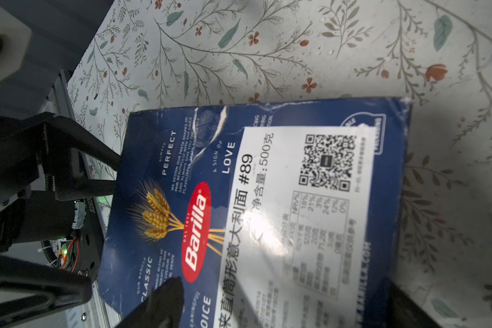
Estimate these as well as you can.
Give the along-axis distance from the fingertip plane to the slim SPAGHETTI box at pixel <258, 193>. 1.0 in.
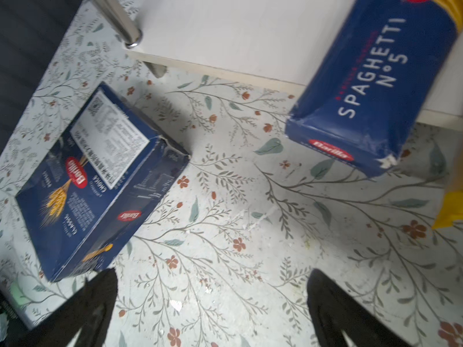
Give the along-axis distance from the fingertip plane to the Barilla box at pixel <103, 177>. 5.1 in.
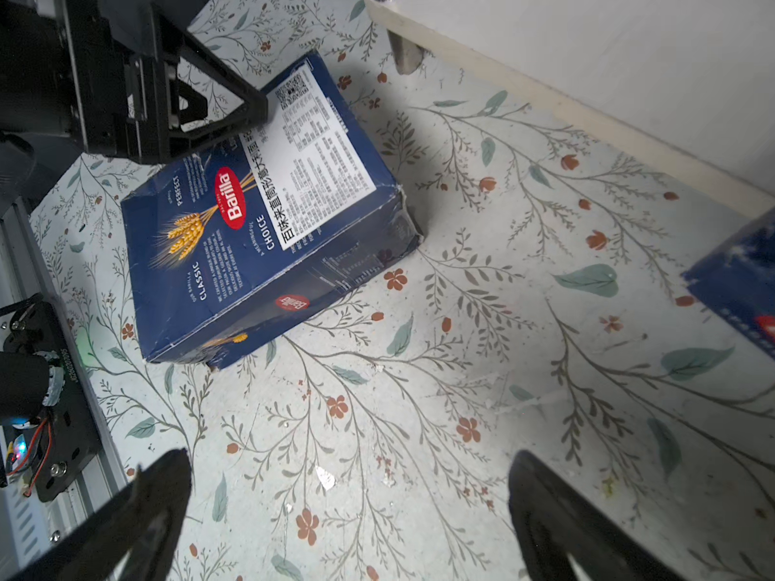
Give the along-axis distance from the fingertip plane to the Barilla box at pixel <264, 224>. 5.4 in.
